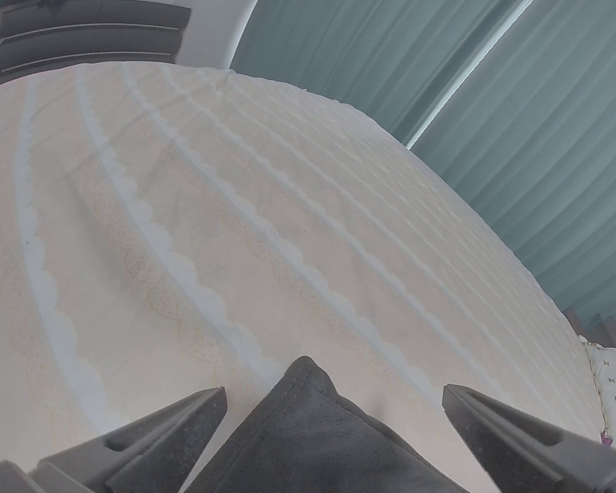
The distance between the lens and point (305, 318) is 15.1 cm.
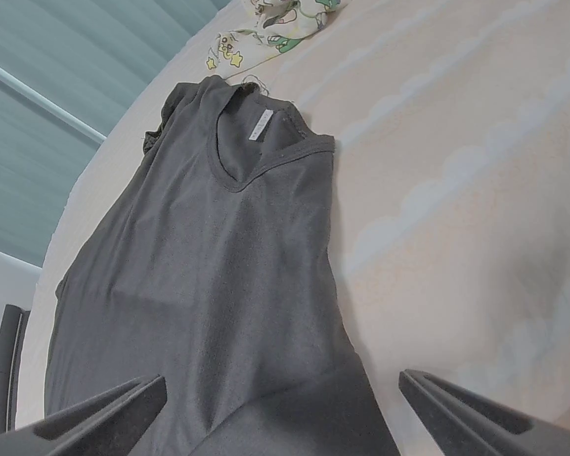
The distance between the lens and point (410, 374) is 8.3 cm.
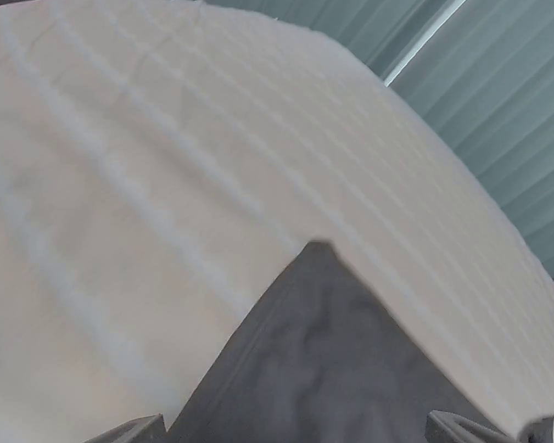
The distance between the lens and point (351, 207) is 32.2 cm.
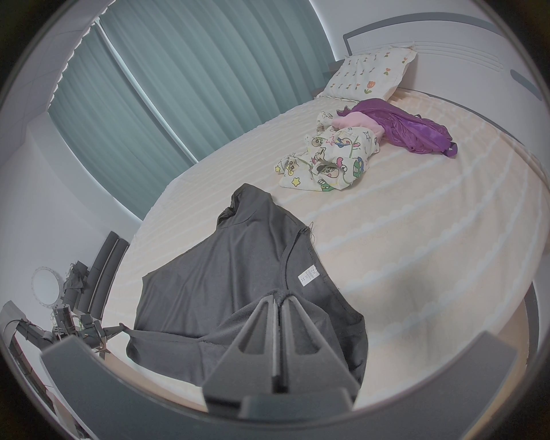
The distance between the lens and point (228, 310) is 23.1 cm.
